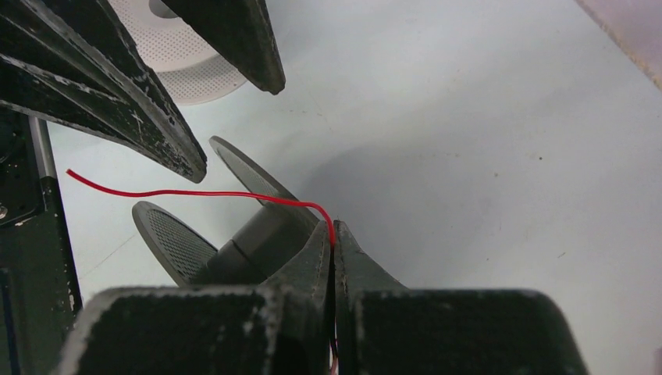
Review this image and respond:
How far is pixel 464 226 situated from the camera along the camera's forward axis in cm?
35.7

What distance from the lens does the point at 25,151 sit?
38.1 centimetres

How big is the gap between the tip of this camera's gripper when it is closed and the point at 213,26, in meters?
0.105

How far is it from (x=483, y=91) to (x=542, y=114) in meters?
0.075

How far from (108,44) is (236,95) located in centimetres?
33.9

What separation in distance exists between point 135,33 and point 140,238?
0.225 meters

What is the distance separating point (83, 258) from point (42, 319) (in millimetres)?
63

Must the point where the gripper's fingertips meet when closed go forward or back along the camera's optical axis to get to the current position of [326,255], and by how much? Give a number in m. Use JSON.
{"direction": "back", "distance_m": 0.047}

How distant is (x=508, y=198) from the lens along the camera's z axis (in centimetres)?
36.7

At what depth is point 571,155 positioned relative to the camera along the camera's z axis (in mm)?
384

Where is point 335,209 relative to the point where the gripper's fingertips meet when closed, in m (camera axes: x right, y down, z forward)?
(0.002, 0.005, 0.215)

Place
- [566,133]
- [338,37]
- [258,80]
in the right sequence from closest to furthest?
1. [258,80]
2. [566,133]
3. [338,37]

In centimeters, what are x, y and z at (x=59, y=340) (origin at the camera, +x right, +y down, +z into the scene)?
(-26.4, 14.6, 32.0)

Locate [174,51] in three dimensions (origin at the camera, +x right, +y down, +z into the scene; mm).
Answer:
(-171, -148, 358)

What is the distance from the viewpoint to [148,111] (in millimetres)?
104

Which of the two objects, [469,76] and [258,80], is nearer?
[258,80]

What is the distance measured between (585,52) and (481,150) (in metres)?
0.212

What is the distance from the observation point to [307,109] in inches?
16.02

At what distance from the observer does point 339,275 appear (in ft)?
0.282

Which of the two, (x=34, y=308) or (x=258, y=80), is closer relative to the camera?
(x=258, y=80)

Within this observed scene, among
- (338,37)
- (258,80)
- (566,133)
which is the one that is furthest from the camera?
(338,37)

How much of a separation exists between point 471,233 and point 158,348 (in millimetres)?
363

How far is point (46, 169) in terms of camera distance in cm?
38.4

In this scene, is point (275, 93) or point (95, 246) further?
point (95, 246)

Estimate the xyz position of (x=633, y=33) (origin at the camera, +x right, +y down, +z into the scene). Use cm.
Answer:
(39.2, -20.3, 43.6)

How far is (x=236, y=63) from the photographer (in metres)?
0.160

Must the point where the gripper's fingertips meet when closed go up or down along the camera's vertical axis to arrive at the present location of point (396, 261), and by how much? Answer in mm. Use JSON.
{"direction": "down", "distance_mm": 57}
